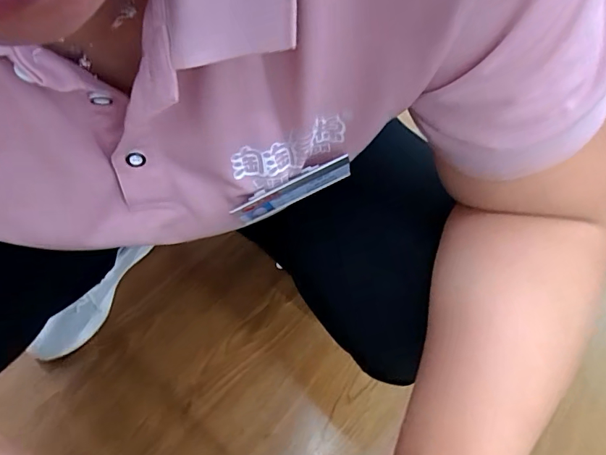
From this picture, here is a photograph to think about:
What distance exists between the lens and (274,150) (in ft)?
0.852

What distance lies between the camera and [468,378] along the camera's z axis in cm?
24.1

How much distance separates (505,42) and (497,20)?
0.038 ft

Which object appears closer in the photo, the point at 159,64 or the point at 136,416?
the point at 159,64

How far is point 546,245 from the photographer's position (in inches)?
10.23

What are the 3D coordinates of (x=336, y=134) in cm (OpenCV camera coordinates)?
(1.9, -5.6, 26.9)

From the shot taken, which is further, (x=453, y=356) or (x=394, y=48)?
(x=453, y=356)

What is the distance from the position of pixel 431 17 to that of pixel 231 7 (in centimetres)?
8.1

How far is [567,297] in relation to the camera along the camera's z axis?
0.253 metres

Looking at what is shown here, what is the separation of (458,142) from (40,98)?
0.703 feet

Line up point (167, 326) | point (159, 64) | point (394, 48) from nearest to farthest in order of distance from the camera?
point (159, 64) < point (394, 48) < point (167, 326)

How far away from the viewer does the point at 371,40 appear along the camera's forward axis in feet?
0.669

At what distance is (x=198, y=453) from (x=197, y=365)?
110 millimetres

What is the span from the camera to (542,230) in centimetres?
26.2

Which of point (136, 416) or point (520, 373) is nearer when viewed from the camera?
point (520, 373)

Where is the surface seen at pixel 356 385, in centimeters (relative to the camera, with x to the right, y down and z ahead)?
(7.1, 21.2, 60.8)

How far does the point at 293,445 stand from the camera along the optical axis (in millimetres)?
572

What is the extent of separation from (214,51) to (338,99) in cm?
7.6

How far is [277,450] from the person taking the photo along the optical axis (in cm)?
56.7

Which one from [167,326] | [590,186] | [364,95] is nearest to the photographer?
[364,95]

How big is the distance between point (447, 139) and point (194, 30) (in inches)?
5.79

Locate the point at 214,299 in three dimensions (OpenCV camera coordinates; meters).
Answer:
(-0.133, 0.107, 0.664)

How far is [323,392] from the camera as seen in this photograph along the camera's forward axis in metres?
0.606
